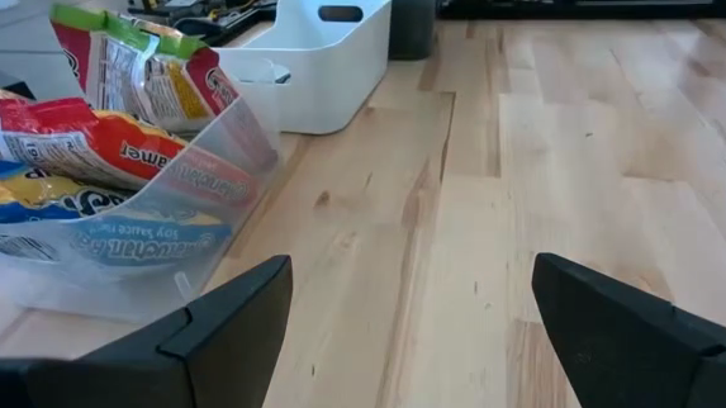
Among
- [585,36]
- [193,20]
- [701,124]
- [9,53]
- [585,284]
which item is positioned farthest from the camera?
[9,53]

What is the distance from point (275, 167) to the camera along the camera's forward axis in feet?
1.081

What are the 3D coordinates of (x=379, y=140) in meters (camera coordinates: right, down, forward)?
(0.015, -0.057, 0.366)

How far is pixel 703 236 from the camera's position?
0.797ft

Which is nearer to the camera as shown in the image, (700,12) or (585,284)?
(585,284)

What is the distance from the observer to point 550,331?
0.318 feet

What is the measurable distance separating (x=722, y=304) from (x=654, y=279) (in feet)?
0.102

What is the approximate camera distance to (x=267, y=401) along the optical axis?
7.46 inches

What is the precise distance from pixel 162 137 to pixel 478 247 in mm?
190

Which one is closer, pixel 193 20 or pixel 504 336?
pixel 504 336

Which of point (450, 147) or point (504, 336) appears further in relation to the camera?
point (450, 147)

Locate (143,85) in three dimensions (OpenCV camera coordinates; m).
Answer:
(-0.133, -0.072, 0.250)

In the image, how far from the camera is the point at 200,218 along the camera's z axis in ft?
0.821

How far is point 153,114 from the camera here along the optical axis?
0.845ft

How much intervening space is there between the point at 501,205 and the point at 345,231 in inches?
4.30

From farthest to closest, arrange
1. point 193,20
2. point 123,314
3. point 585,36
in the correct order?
point 193,20 → point 585,36 → point 123,314

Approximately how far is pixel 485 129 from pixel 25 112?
0.318 metres

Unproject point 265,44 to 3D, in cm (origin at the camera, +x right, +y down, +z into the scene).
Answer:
(-10.9, -17.9, 46.2)

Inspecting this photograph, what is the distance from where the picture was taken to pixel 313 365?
20.1 cm

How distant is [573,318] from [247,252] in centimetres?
21.6

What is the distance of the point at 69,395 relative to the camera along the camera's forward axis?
0.041 meters

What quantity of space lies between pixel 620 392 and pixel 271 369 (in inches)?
2.78

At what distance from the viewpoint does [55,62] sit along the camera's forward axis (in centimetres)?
339.0
